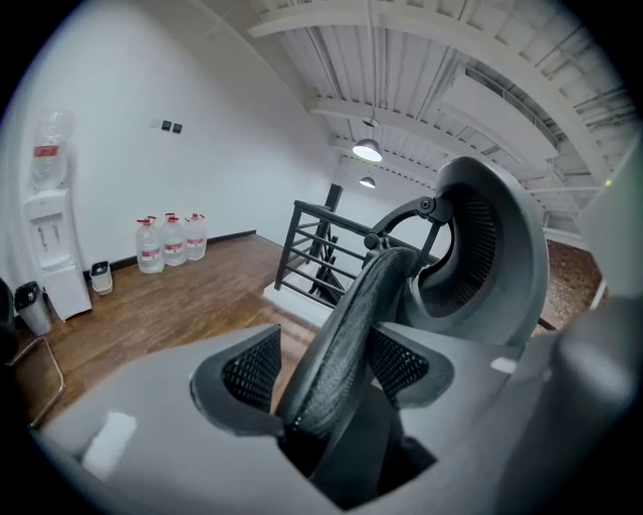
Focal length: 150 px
depth to the spot at pixel column 408, row 347:
5.4 cm
depth to the spot at pixel column 435, row 338:
5.6 cm
depth to the spot at pixel column 391, row 353:
6.4 cm
depth to the spot at pixel column 371, row 337:
8.1 cm
depth to the spot at pixel column 336, row 333:
7.5 cm
depth to the spot at pixel column 438, row 346:
4.9 cm
the spot at pixel column 386, row 352 camera range:
6.7 cm
